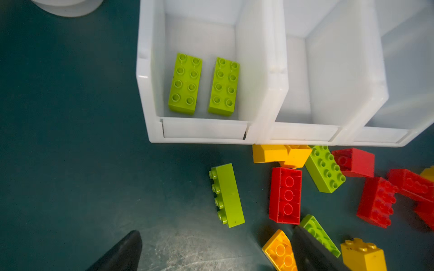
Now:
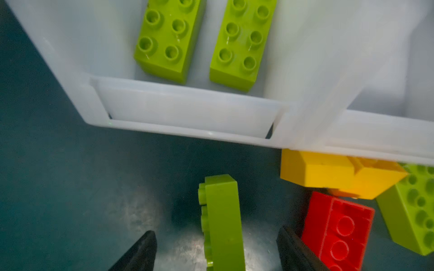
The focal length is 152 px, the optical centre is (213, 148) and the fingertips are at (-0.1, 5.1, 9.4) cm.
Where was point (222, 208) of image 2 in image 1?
[226, 177]
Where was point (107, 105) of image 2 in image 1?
[164, 131]
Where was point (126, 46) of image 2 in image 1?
[164, 99]
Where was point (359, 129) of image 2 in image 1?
[283, 130]
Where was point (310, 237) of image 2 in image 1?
[274, 193]
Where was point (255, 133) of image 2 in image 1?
[237, 137]
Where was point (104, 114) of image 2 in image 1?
[162, 135]
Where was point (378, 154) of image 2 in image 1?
[298, 141]
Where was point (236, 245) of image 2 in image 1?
[235, 196]
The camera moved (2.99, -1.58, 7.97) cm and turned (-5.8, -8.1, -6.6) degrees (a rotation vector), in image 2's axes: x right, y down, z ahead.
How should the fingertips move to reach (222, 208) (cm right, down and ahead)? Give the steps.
Match in image 1: (226, 177)
Lens distortion: small
With the camera's turn undone = (226, 177) rotated by (5.8, 8.1, 6.6) degrees = (245, 164)
Disparity in y = 164 − 208 = -44 px
Pixels from centre = 164 − 148 = 16 px
Depth = (focal length × move down − pixels from centre × move ahead) / disparity = (152 × (-1.58) − 16 × 7.97) / (-44) = (-240.16 − 127.52) / (-44) = -367.68 / (-44) = 8.4 cm
Right of the camera ≈ 0.5 cm
Down from the camera ≈ 3.1 cm
From the fingertips = (right, down, depth) − fingertips = (0.5, 3.1, 8.4) − (-0.1, 5.1, 9.4) = (0.6, -2.0, -1.0) cm
Between the fingers? no
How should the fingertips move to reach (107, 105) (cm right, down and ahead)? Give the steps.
Match in image 1: (164, 131)
Lens distortion: small
With the camera's turn undone = (164, 131) rotated by (5.8, 8.1, 6.6) degrees = (189, 112)
Disparity in x = 189 − 107 = 82 px
Pixels from centre = 189 − 213 = -24 px
Depth = (focal length × move right − pixels from centre × move ahead) / disparity = (152 × 2.99 − (-24) × 7.97) / 82 = (454.48 − (-191.28)) / 82 = 645.76 / 82 = 7.9 cm
Right of the camera = (x − centre x) × depth / focal length = (107 − 213) × 7.9 / 152 = -5.5 cm
Down from the camera = (y − centre y) × depth / focal length = (105 − 148) × 7.9 / 152 = -2.2 cm
From the fingertips = (right, down, depth) − fingertips = (-5.5, -2.2, 7.9) − (-0.1, 5.1, 9.4) = (-5.4, -7.3, -1.5) cm
Between the fingers? no
